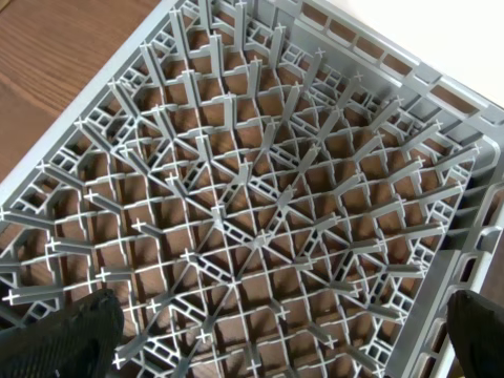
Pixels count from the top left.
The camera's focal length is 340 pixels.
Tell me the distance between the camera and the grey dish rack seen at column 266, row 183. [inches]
Around 17.1 inches
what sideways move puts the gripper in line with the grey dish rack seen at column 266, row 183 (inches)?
0.8 inches to the left
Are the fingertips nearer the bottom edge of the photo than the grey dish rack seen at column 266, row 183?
Yes
